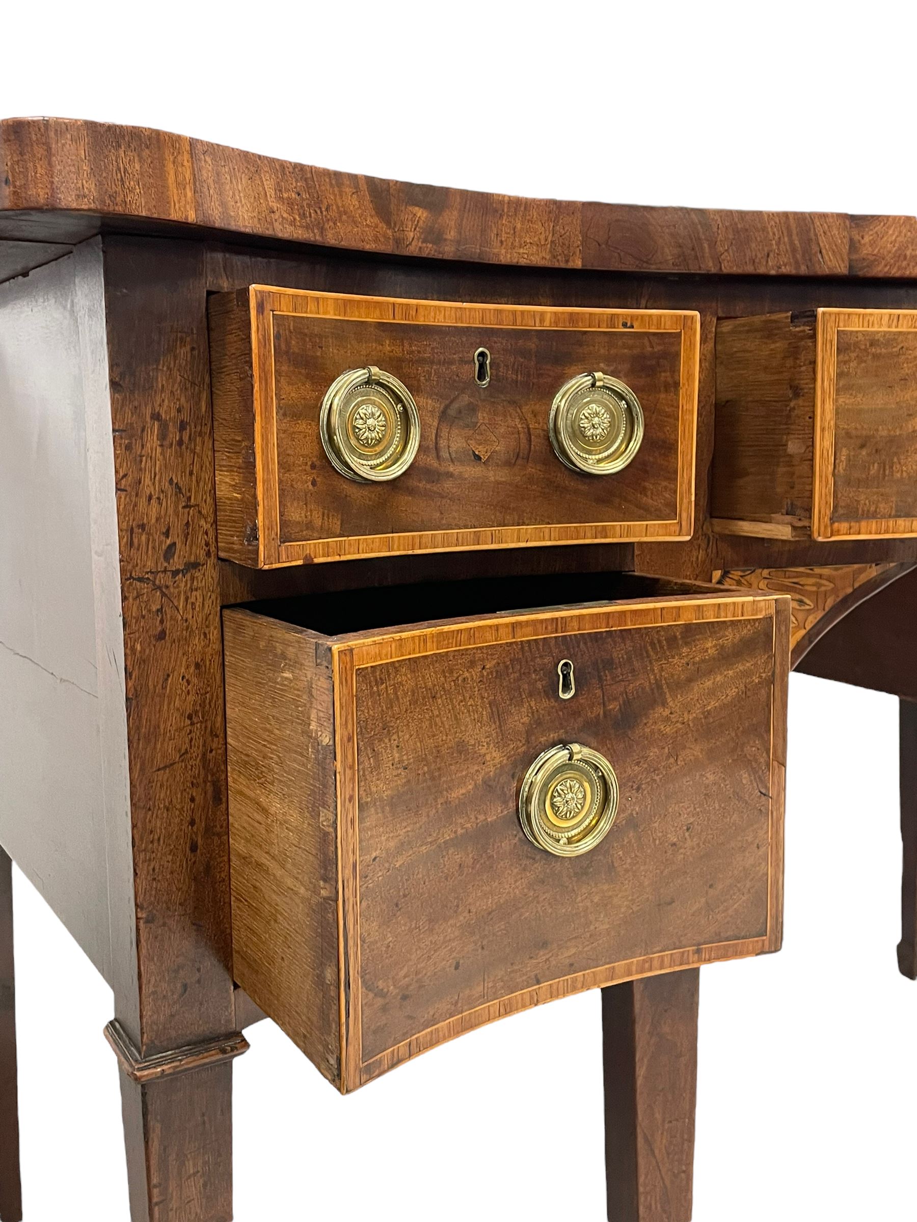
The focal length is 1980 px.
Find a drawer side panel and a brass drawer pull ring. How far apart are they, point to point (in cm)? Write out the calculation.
Drawer side panel: at (282, 830), depth ≈ 109.4 cm
Brass drawer pull ring: at (567, 799), depth ≈ 112.3 cm
Gap across the image ≈ 16.0 cm
Depth gap = 112.3 − 109.4 = 2.9 cm
Straight-line distance = √(gap across the image² + depth gap²) = √(16.0² + 2.9²) = 16.3 cm
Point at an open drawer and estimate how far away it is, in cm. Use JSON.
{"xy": [498, 798], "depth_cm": 110.2}
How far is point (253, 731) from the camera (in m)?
1.120
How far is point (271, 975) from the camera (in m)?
1.118
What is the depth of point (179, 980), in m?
1.153
